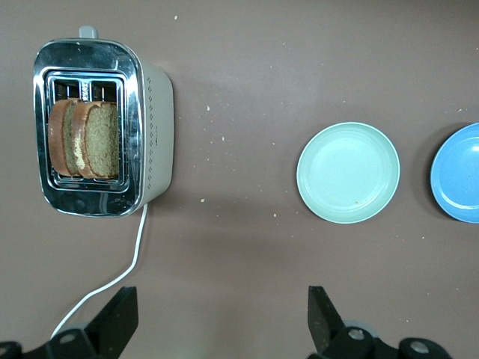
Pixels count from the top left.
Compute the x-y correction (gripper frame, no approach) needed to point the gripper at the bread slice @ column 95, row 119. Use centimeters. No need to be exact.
Move 18 cm left and 13 cm up.

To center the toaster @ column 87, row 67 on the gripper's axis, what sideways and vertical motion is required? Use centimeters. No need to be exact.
It's 20 cm left and 20 cm up in the gripper's frame.

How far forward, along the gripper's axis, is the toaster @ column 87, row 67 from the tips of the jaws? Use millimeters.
About 237 mm, forward only.

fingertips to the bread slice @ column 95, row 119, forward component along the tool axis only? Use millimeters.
224 mm along the approach axis.

